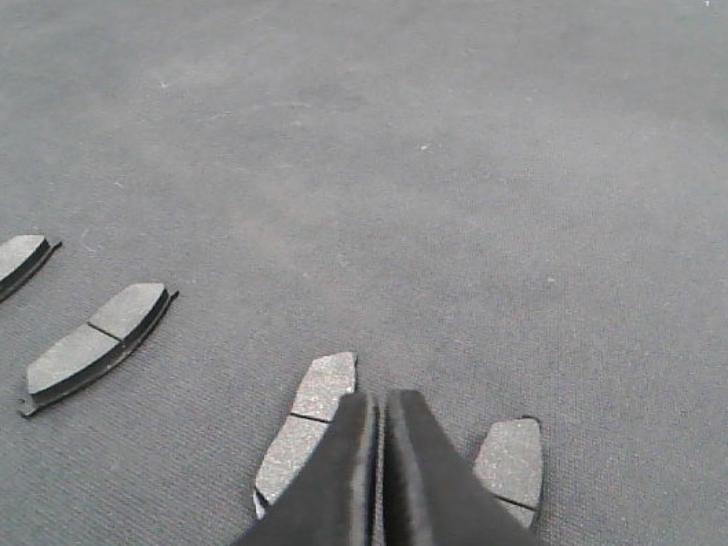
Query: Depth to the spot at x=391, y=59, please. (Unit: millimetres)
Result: About 685 millimetres.
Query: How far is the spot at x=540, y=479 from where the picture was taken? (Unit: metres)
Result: About 0.326 metres.
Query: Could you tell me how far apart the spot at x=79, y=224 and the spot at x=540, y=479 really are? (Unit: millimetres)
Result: About 377 millimetres.
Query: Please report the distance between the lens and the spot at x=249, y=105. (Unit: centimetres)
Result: About 63.3 centimetres.
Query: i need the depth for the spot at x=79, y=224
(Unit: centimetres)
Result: About 51.5 centimetres.
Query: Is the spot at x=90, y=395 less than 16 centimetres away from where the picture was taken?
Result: No.
